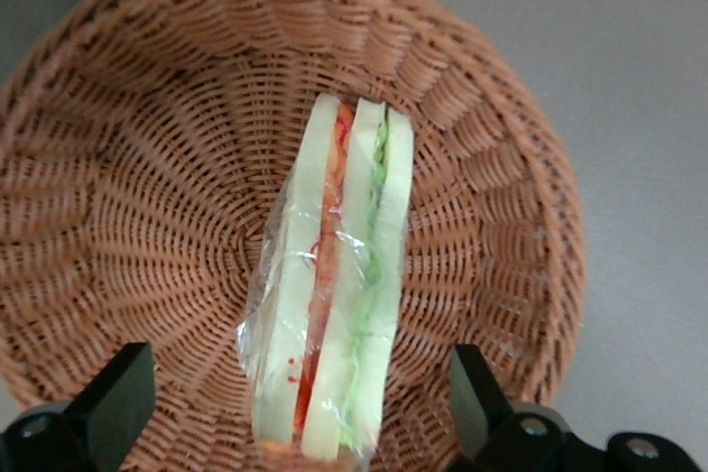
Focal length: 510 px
The wrapped wedge sandwich, when compared with the round reddish-brown wicker basket at (107, 197) in the photo, sits on the right.
The vertical direction in the picture that takes the wrapped wedge sandwich to the round reddish-brown wicker basket at (107, 197) is up.
